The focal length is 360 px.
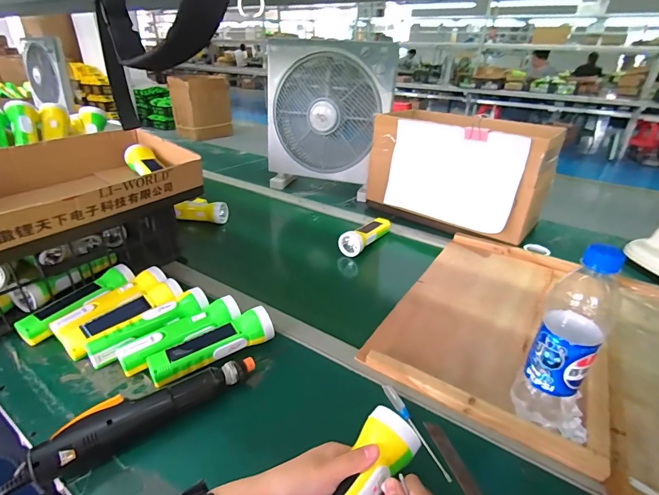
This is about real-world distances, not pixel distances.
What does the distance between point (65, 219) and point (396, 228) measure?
2.323 feet

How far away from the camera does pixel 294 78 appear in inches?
42.55

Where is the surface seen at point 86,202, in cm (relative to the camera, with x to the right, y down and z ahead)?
(-35.7, -6.6, 53.0)

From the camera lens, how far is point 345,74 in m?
1.030

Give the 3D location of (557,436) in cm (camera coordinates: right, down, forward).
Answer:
(26.1, 21.7, 41.4)

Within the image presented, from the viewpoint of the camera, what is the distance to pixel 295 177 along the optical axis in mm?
1208

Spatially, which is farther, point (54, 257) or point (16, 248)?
point (54, 257)

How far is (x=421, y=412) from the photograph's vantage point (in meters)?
0.455

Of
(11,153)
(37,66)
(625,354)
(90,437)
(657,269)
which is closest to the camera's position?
(90,437)

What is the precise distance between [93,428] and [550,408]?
1.717ft

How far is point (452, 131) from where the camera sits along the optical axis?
2.723 ft

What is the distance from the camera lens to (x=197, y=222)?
98.2 centimetres

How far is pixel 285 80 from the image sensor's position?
3.544 feet

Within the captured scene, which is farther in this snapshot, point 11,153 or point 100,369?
point 11,153

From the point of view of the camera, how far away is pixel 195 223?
0.991 meters

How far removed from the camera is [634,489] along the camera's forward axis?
36.5cm

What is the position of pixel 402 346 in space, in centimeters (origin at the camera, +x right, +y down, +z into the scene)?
(11.1, 15.0, 55.1)

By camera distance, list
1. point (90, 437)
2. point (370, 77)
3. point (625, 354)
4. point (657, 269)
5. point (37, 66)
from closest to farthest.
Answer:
1. point (90, 437)
2. point (625, 354)
3. point (657, 269)
4. point (370, 77)
5. point (37, 66)

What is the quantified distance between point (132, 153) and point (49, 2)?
1.132m

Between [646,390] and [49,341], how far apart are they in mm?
854

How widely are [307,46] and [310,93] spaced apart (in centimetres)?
12.3

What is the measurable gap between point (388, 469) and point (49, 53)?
260.5 centimetres

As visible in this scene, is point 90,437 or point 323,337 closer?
point 90,437
